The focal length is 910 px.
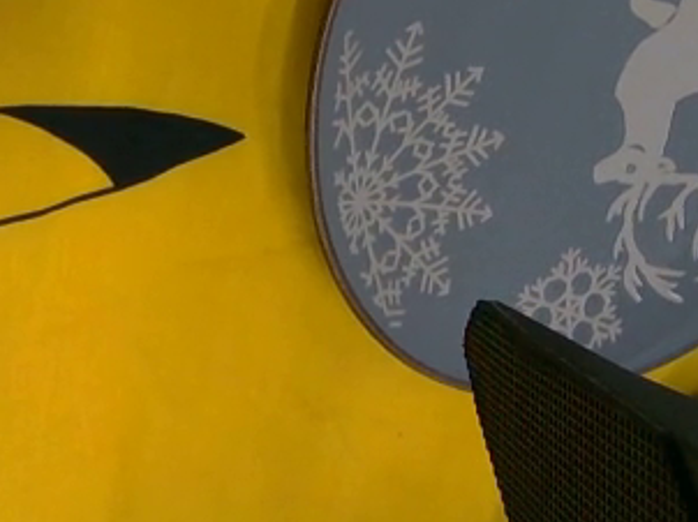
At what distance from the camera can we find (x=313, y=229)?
0.260 m

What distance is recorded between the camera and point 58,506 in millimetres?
272

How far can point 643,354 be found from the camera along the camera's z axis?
325 millimetres

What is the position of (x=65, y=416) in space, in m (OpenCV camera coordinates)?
(-0.082, 0.045, 0.256)

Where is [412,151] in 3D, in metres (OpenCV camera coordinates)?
(0.017, -0.030, 0.253)

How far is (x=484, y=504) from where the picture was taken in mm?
354

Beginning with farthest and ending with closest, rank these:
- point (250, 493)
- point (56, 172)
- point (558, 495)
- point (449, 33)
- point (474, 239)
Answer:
point (250, 493)
point (474, 239)
point (449, 33)
point (56, 172)
point (558, 495)

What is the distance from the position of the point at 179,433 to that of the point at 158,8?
0.132 m

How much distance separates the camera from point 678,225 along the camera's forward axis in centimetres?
31.4

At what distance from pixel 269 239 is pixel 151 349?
0.047 m

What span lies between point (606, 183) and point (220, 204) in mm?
125

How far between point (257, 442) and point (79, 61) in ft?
0.458

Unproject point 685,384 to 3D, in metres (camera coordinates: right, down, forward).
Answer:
(0.127, 0.047, 0.370)

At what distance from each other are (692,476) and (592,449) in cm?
2.1

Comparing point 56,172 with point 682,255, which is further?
point 682,255

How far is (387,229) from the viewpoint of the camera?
10.19 inches

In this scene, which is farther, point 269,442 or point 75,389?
point 269,442

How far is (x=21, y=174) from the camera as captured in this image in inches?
8.47

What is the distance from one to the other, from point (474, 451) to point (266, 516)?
0.079m

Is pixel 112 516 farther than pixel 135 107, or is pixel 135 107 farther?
pixel 112 516

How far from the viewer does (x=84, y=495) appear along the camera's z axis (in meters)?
0.273

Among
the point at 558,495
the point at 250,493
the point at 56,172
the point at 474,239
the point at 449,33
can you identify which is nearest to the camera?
the point at 558,495

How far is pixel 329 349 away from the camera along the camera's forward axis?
0.285 metres
